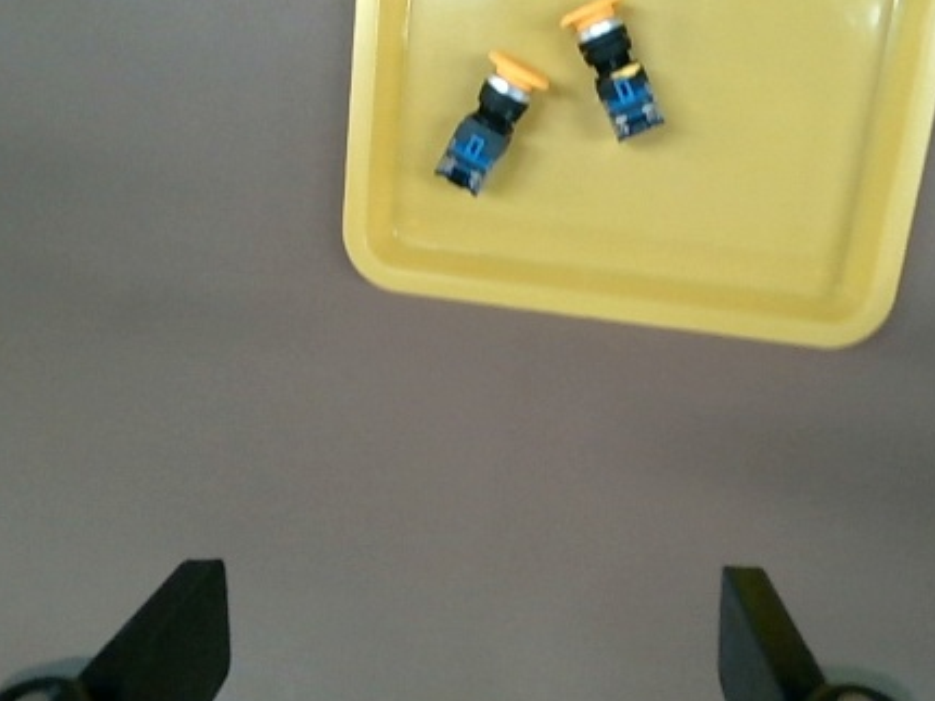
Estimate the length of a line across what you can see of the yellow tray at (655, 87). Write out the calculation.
Actual size ~ 33.4 cm
Edge pixels: (354, 54), (932, 118)
Size in the image = sqrt((932 - 354)**2 + (118 - 54)**2) = 582 px
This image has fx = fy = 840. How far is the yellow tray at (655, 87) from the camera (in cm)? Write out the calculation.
Depth = focal length * actual size / size in the image = 840 * 33.4 / 582 = 48.2 cm
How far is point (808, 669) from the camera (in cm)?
11.5
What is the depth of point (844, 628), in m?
0.573
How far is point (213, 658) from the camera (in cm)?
14.5
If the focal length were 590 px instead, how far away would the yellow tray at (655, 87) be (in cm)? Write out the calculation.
Depth = focal length * actual size / size in the image = 590 * 33.4 / 582 = 33.9 cm
